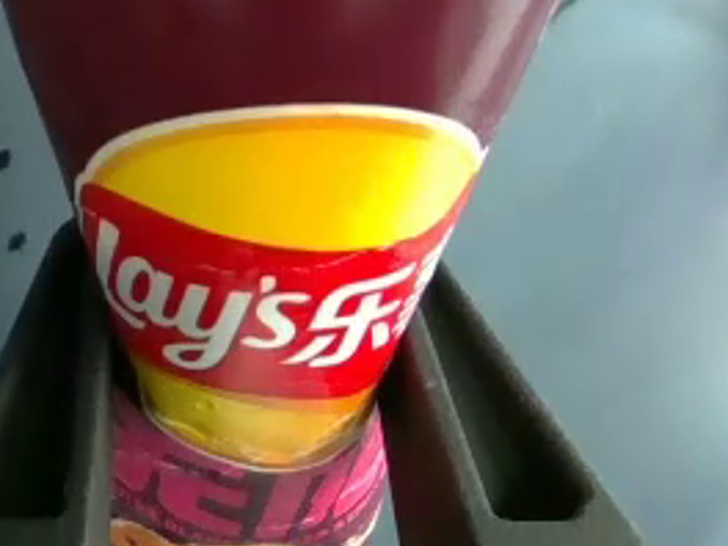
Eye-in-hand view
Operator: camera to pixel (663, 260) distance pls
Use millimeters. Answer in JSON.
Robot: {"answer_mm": 345}
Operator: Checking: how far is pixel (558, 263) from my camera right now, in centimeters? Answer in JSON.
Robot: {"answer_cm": 33.7}
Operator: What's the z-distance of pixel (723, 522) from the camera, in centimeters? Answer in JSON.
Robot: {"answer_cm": 27.3}
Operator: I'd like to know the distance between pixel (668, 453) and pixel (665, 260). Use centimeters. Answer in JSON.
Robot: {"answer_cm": 8.3}
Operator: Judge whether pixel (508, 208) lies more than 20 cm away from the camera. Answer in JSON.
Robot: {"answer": true}
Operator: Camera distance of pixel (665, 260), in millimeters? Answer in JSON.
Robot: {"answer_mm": 345}
